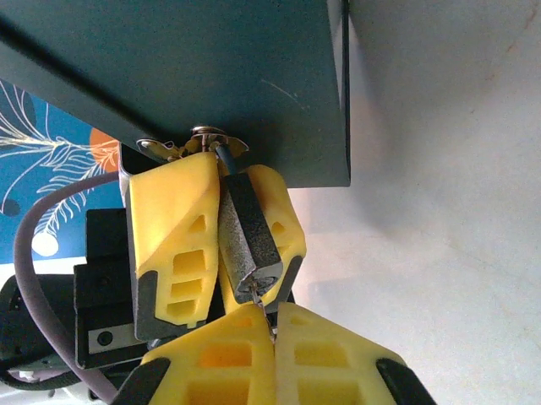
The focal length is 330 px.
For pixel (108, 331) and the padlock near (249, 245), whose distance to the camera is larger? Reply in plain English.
Of pixel (108, 331) and the padlock near (249, 245), the more distant from the viewpoint is pixel (108, 331).
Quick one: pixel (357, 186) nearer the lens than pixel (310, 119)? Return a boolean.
False
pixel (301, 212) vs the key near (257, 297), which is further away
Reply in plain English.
In terms of distance to the camera, between pixel (301, 212) and the key near (257, 297) the larger belongs to pixel (301, 212).
